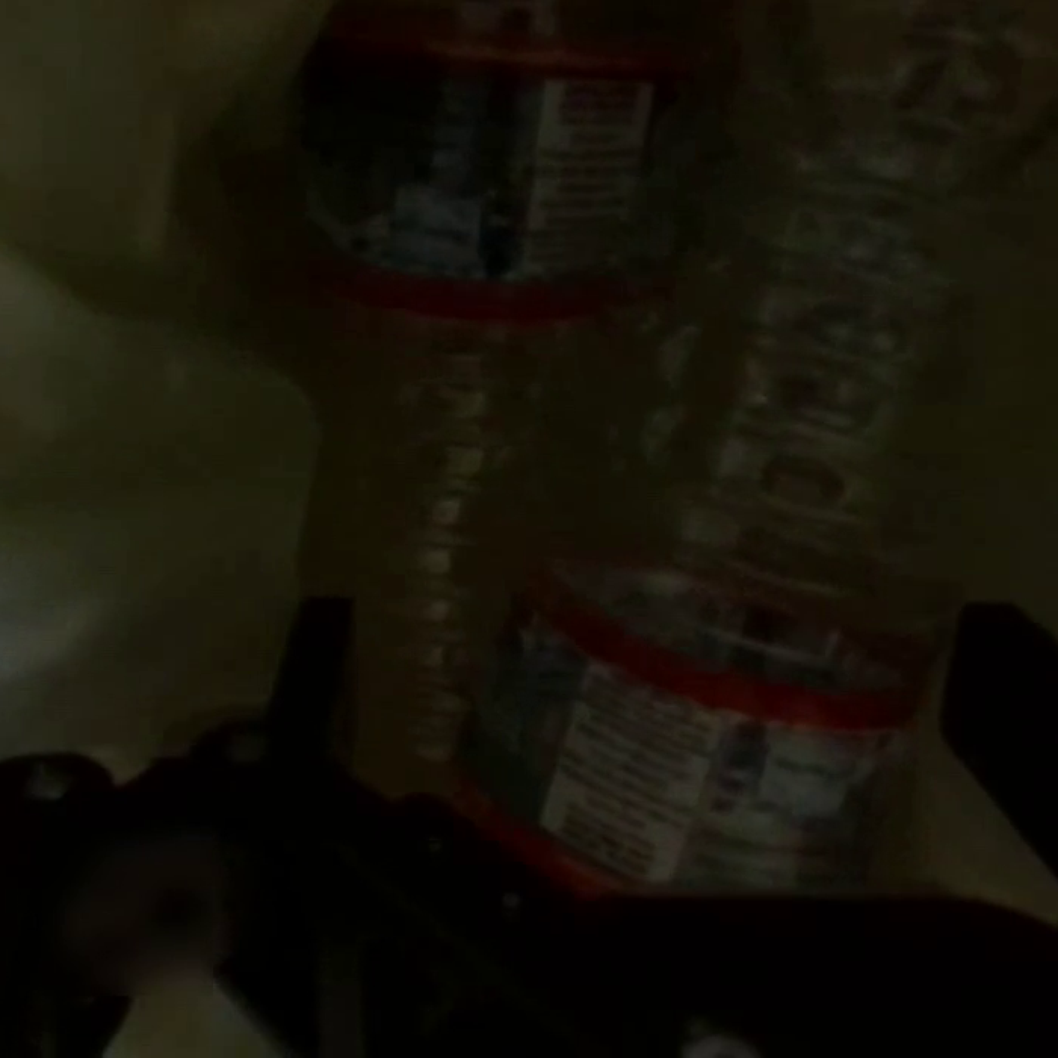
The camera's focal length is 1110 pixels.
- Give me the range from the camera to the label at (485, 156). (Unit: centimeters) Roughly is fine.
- 14 centimeters
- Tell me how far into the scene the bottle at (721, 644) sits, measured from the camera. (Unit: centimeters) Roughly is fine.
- 15 centimeters
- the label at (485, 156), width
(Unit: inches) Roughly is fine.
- 1 inch
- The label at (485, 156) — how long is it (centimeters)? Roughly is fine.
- 5 centimeters
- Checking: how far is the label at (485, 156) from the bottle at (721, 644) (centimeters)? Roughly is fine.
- 7 centimeters
